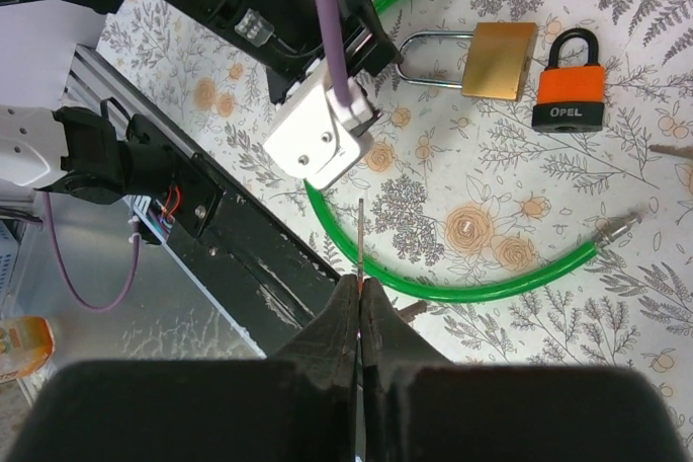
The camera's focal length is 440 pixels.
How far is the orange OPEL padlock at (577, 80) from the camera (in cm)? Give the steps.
Physical size ≈ 4.1 cm
Opposite edges: (540, 79), (603, 81)
Apparent size = √((603 − 540)² + (81 − 79)²) = 63 px
Distance = focal length × physical size ÷ apparent size = 440 × 4.1 ÷ 63 = 28.6 cm
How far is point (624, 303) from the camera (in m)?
0.302
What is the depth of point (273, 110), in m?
0.464
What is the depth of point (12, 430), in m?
1.852
